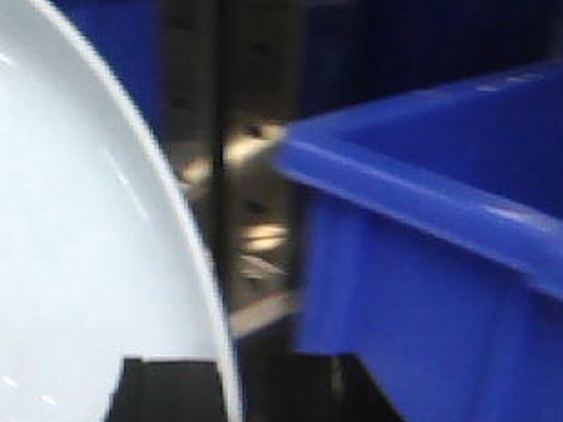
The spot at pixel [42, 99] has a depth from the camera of 14.5cm.
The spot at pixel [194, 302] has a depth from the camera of 13.8cm.
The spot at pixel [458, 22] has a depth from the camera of 78.2cm.
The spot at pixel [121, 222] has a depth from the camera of 14.2cm.
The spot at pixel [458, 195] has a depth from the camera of 28.2cm.
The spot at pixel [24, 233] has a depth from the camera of 14.1cm.
